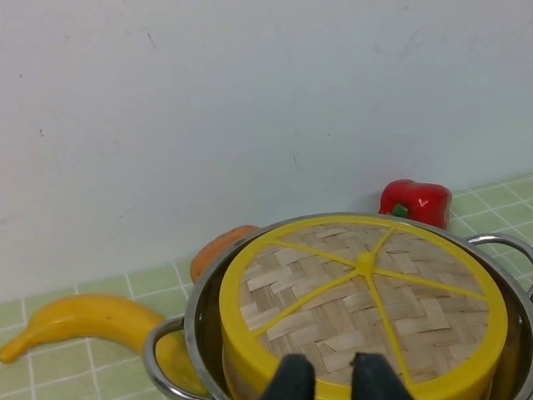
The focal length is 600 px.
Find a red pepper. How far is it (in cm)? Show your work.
Position in the image: (415, 202)
Edge pixels: (382, 192), (448, 208)
Apparent span = √((448 - 382)² + (208 - 192)²) = 68 px
Physical span ≈ 7.1 cm
Depth = focal length · physical span / apparent span = 600 · 7.1 / 68 = 62.6 cm
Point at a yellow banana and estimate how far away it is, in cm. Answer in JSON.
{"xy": [84, 321], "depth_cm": 51.0}
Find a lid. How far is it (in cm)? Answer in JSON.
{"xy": [365, 302], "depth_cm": 42.6}
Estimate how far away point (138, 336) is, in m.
0.494
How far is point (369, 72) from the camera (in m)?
0.593
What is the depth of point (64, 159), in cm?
51.1
